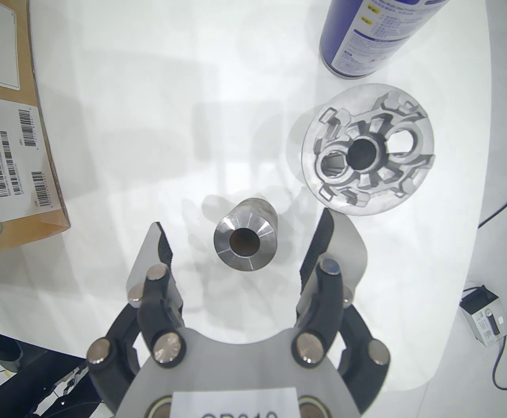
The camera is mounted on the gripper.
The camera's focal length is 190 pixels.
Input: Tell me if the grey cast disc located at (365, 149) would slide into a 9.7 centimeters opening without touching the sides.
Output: Yes
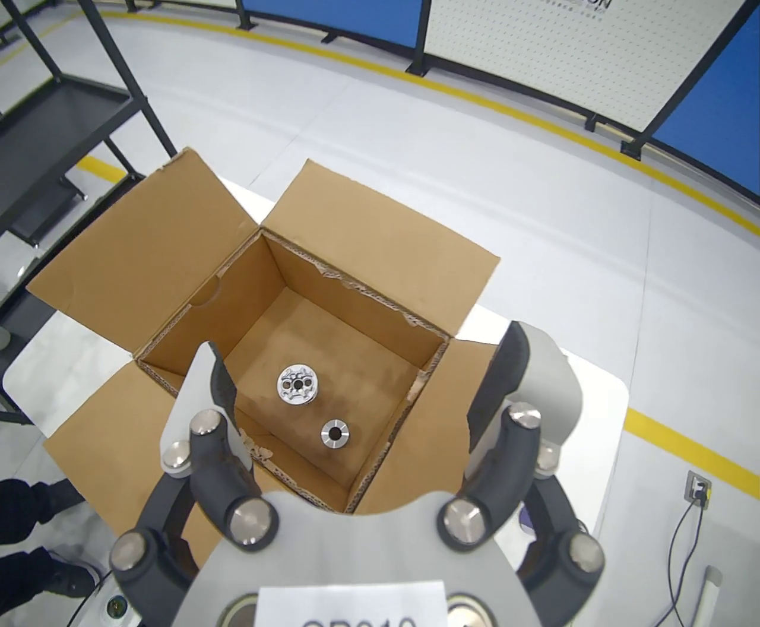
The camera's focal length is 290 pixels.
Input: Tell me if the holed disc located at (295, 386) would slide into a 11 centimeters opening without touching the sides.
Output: Yes
